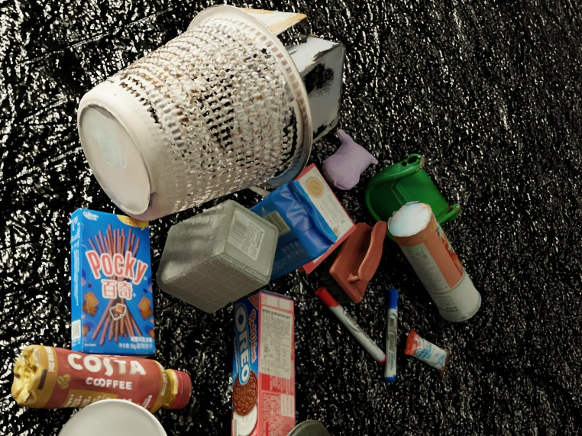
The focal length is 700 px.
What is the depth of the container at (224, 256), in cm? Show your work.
Edge pixels: (161, 256), (274, 256)
Physical size parallel to the image plane: about 13.1 cm
Size in pixels = 274 - 161 = 113 px
Distance = focal length * physical size / size in pixels = 700 * 13.1 / 113 = 81.2 cm
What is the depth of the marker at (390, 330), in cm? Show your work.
Edge pixels: (394, 288), (389, 383)
Physical size parallel to the image plane: about 14.1 cm
Size in pixels = sqrt((394 - 389)^2 + (383 - 288)^2) = 95 px
Distance = focal length * physical size / size in pixels = 700 * 14.1 / 95 = 103.9 cm
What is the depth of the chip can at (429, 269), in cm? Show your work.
Edge pixels: (402, 206), (467, 320)
Physical size parallel to the image plane: about 20.2 cm
Size in pixels = sqrt((467 - 402)^2 + (320 - 206)^2) = 131 px
Distance = focal length * physical size / size in pixels = 700 * 20.2 / 131 = 107.9 cm
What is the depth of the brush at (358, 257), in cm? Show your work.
Edge pixels: (379, 221), (340, 300)
Physical size parallel to the image plane: about 12.5 cm
Size in pixels = sqrt((379 - 340)^2 + (300 - 221)^2) = 88 px
Distance = focal length * physical size / size in pixels = 700 * 12.5 / 88 = 99.4 cm
